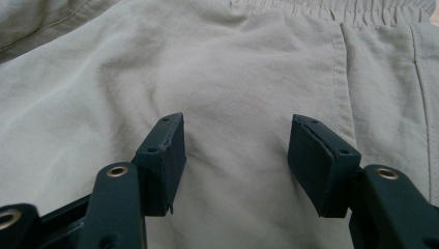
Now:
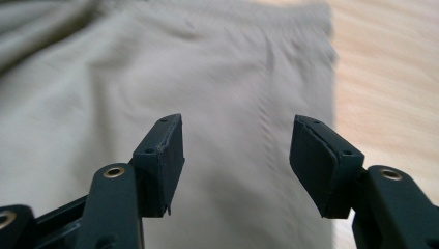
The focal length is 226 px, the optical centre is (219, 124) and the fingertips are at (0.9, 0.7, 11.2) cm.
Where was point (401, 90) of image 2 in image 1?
out of view
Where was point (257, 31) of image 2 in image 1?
[327, 15]
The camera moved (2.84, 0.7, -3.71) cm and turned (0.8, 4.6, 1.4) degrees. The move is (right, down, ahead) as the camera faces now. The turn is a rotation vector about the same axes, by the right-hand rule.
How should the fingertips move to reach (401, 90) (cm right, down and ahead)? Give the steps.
Match in image 1: out of view, so can't triangulate
Depth by eye ≈ 18.8 cm
Right of the camera ≈ 15.3 cm
Down from the camera ≈ -2.8 cm
Offset = (right, down, depth) − fingertips = (15.3, -2.8, 18.8) − (0.9, 0.7, 11.2) = (14.4, -3.5, 7.6) cm
Between the fingers? no
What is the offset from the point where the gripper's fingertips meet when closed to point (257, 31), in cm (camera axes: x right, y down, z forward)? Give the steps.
Match in image 1: (327, 15)
Lens distortion: small
Without the rotation = (327, 15) rotated by (-0.8, -4.6, -1.4) degrees = (302, 20)
Shift in x = 302 − 257 = 45 px
Pixels from centre = 302 − 219 = 83 px
Depth = (focal length × move right − pixels from centre × move ahead) ÷ shift = (226 × 2.84 − 83 × (-3.71)) ÷ 45 = (641.84 − (-307.93)) ÷ 45 = 949.77 ÷ 45 = 21.1 cm
Right of the camera = (x − centre x) × depth ÷ focal length = (257 − 219) × 21.1 ÷ 226 = 3.5 cm
Down from the camera = (y − centre y) × depth ÷ focal length = (31 − 124) × 21.1 ÷ 226 = -8.7 cm
Offset = (right, down, depth) − fingertips = (3.5, -8.7, 21.1) − (0.9, 0.7, 11.2) = (2.6, -9.4, 9.9) cm
Between the fingers? no
